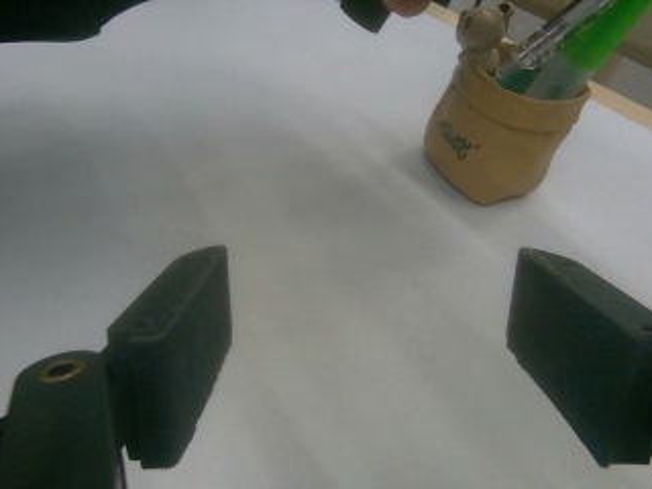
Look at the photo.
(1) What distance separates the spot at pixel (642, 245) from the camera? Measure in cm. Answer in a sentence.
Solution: The spot at pixel (642, 245) has a depth from the camera of 27.8 cm.
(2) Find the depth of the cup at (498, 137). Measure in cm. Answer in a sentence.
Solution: From the lens, the cup at (498, 137) is about 25.4 cm away.
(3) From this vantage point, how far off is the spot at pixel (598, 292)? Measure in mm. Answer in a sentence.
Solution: Along the camera's viewing axis, the spot at pixel (598, 292) is 79 mm out.
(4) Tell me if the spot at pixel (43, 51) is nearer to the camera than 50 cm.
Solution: Yep.
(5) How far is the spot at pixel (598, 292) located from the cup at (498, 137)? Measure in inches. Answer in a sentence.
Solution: The direct distance between the spot at pixel (598, 292) and the cup at (498, 137) works out to 7.7 in.
